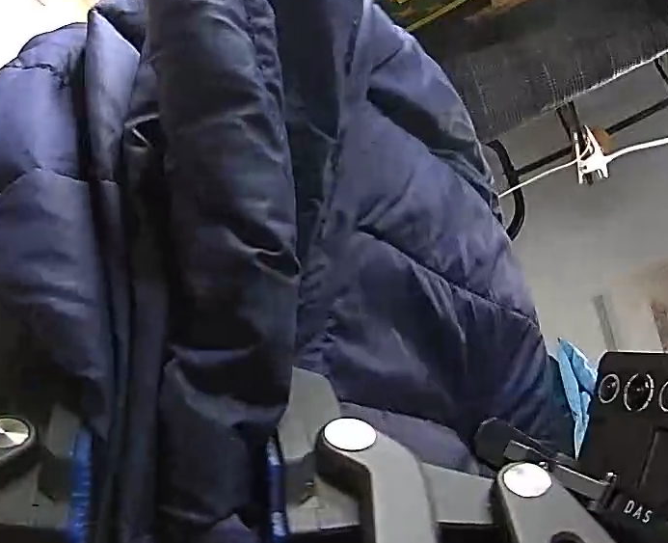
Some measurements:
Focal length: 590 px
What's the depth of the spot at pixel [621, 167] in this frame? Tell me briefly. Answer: Roughly 5.7 feet from the viewpoint.
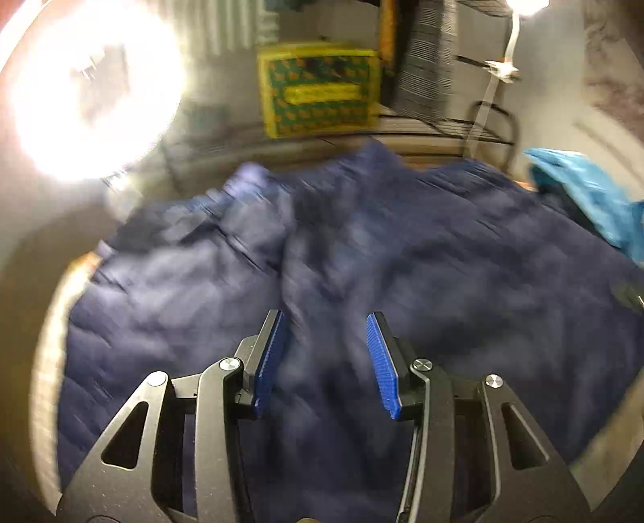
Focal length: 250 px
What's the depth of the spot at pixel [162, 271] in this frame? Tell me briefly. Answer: Roughly 0.6 feet from the viewpoint.
